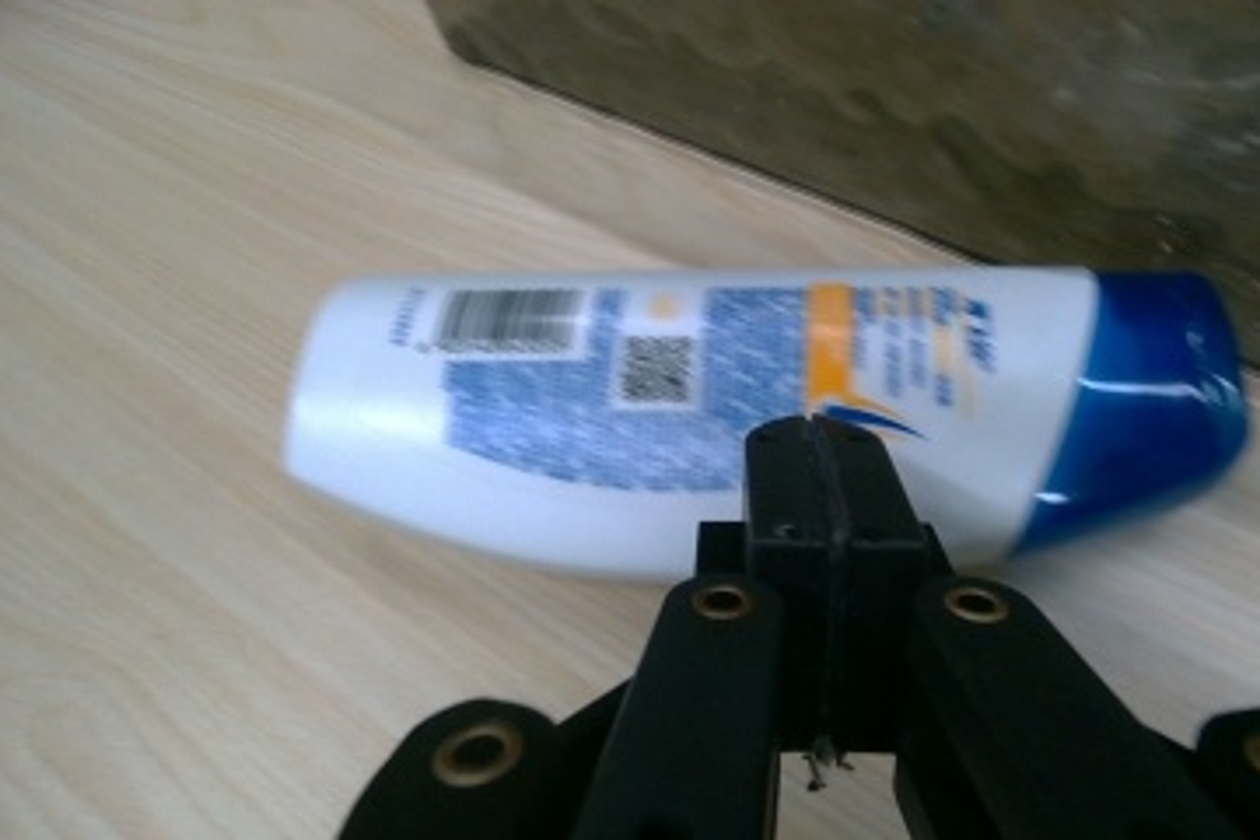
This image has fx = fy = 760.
<question>I need the width of the blue cap.</question>
<answer>0.028 metres</answer>
<question>what depth is the bottle at
(A) 1.034 metres
(B) 0.523 metres
(C) 0.134 metres
(D) 0.265 metres</question>
<answer>(C)</answer>
<question>What's the span of the blue cap along its longest direction?
(A) 0.045 metres
(B) 0.177 metres
(C) 0.089 metres</question>
<answer>(A)</answer>
<question>How far off is the blue cap from whoever took this picture?
(A) 0.123 metres
(B) 0.589 metres
(C) 0.270 metres</question>
<answer>(A)</answer>
